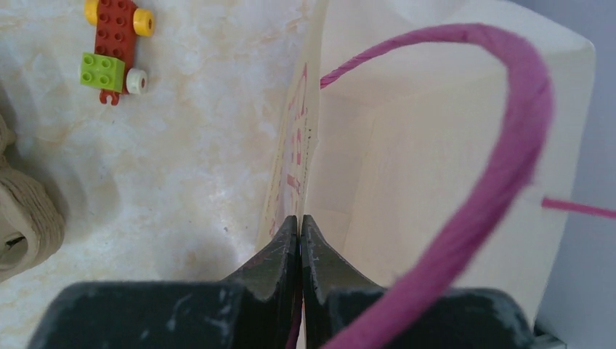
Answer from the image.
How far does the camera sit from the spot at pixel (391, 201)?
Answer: Somewhere near 32.6 centimeters.
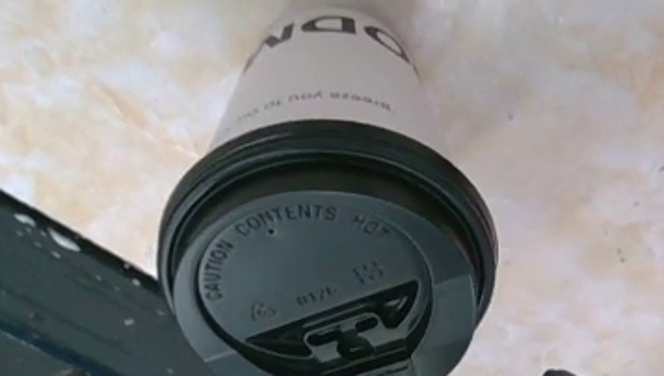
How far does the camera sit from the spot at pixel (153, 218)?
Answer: Somewhere near 34.2 centimeters.
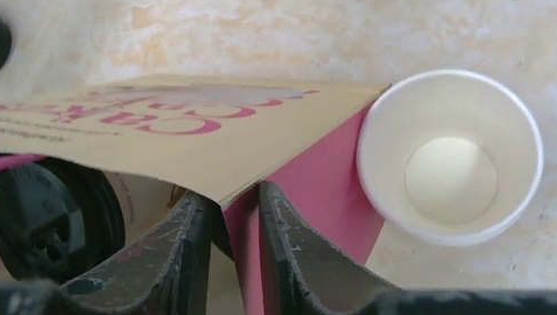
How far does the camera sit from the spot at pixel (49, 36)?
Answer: Somewhere near 56.0 centimeters.
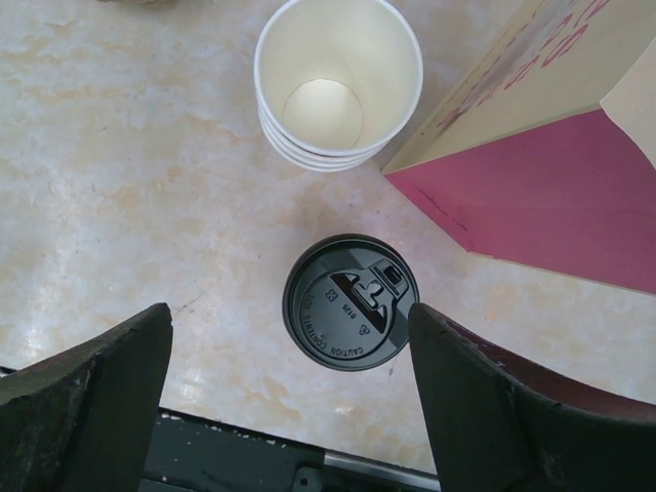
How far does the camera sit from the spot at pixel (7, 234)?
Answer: Somewhere near 37.5 centimeters.
